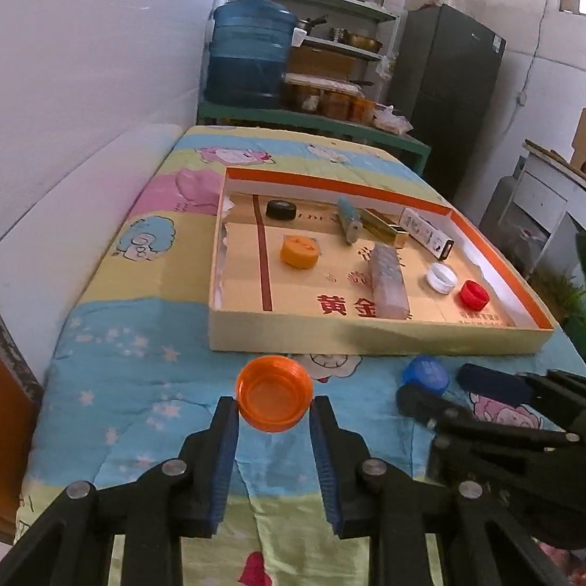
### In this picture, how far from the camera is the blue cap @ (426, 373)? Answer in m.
About 0.18 m.

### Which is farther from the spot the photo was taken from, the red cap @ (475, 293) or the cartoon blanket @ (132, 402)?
I'd go with the red cap.

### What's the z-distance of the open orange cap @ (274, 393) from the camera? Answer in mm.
126 mm or so.

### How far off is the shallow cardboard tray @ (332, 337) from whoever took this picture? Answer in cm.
Looks like 18 cm.

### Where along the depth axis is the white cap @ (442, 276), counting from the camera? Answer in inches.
Around 11 in.

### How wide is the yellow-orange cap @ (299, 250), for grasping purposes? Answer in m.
Around 0.03 m, I'd say.

